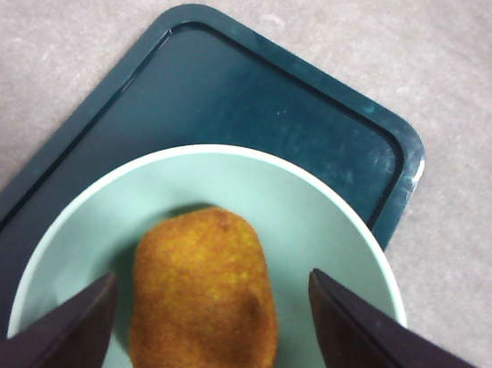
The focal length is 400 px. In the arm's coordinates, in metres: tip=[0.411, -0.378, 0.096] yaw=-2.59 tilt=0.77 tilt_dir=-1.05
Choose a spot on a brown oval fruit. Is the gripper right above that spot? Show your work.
Brown oval fruit: pixel (203, 306)
Where the gripper would land: (216, 289)
Offset right in the picture ≈ -0.004 m
Offset up in the picture ≈ -0.005 m
Picture right, in the arm's axes = (cos(yaw), sin(yaw)) = (cos(-2.59), sin(-2.59)) = (-0.852, -0.524)
Picture up, in the arm's axes = (-sin(yaw), cos(yaw)) = (0.524, -0.852)
Move = offset right × picture right + offset up × picture up = -0.004 × (-0.852, -0.524) + (-0.005) × (0.524, -0.852) = (0.001, 0.006) m
Goal = tip + move = (0.411, -0.378) + (0.001, 0.006) = (0.412, -0.372) m
Distance to move = √(0.001² + 0.006²) = 0.006 m
Lined up (within 0.02 m)? 0.006 < 0.02, so yes
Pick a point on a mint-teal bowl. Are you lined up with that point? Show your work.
Mint-teal bowl: pixel (313, 213)
Where the gripper would land: (216, 289)
Offset right in the picture ≈ 0.036 m
Offset up in the picture ≈ 0.028 m
Picture right, in the arm's axes = (cos(yaw), sin(yaw)) = (cos(-2.59), sin(-2.59)) = (-0.852, -0.524)
Picture up, in the arm's axes = (-sin(yaw), cos(yaw)) = (0.524, -0.852)
Move = offset right × picture right + offset up × picture up = 0.036 × (-0.852, -0.524) + 0.028 × (0.524, -0.852) = (-0.016, -0.043) m
Goal = tip + move = (0.411, -0.378) + (-0.016, -0.043) = (0.395, -0.421) m
Distance to move = √((-0.016)² + (-0.043)²) = 0.046 m
Lined up (within 0.02 m)? 0.046 ≥ 0.02, so no
